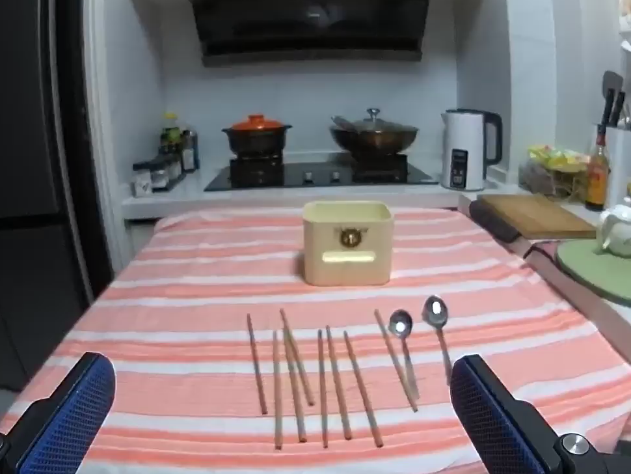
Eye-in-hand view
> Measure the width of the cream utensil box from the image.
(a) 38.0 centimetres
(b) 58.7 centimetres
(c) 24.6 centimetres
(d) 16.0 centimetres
(d)
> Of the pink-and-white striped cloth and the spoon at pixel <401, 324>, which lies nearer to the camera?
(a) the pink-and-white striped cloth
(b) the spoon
(a)
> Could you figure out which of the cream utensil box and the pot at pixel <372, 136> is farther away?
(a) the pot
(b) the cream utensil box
(a)
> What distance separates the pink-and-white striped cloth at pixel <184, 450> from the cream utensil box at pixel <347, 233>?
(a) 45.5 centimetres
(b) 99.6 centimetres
(a)
